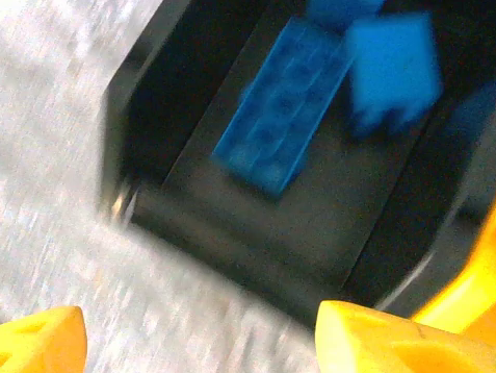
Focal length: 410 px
Looking through the camera, which side of the small blue plastic brick seen at x=263, y=143 does the blue lego seen at x=395, y=77 sit on, left or right? Right
A hand sweeping in sideways from the right side of the frame would come level with which one first, the small blue plastic brick seen at x=263, y=143 or the blue lego seen at x=395, y=77? The blue lego
